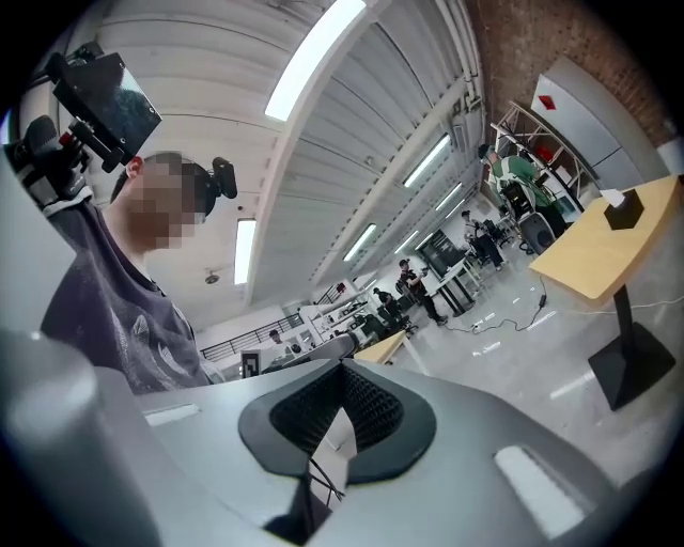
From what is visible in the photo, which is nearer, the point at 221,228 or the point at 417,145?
the point at 221,228

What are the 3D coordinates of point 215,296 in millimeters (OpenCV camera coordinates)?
(-2466, 345, 2680)

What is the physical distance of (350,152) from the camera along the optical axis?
6.274 ft

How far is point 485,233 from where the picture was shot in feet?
10.341

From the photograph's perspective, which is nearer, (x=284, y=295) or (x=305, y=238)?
(x=305, y=238)

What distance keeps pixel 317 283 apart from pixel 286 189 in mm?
3068

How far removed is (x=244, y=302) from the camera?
341.2cm

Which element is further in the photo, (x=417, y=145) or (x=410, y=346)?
(x=417, y=145)

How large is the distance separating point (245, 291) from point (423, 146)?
4584 mm

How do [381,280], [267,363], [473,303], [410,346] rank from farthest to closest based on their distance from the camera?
[381,280]
[473,303]
[410,346]
[267,363]

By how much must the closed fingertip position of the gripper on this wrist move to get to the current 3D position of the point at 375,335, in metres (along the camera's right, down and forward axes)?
(0.912, 1.475, 4.025)

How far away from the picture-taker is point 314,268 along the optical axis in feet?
14.228

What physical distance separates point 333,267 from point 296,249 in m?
1.525

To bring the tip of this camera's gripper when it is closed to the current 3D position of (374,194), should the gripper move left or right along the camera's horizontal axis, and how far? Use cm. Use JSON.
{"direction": "right", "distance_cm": 64.0}

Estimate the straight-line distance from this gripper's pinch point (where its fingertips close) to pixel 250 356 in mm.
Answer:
172

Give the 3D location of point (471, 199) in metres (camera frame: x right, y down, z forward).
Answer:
(5.207, -3.190, 5.050)

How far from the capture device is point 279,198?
1960 mm

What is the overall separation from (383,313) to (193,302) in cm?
434.8

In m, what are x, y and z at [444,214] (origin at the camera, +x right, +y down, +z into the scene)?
(3.590, -2.270, 4.899)

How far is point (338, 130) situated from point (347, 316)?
397.8 cm

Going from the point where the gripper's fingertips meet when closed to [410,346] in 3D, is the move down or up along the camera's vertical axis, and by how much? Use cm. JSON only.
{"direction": "down", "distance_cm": 65.7}

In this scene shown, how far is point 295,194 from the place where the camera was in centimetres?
206.7

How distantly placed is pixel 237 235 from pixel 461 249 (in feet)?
20.542

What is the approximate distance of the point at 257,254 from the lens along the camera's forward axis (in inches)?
88.48

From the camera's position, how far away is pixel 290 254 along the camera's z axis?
316.0cm

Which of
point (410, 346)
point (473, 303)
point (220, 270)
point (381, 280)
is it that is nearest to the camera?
point (410, 346)

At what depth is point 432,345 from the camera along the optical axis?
8.376ft
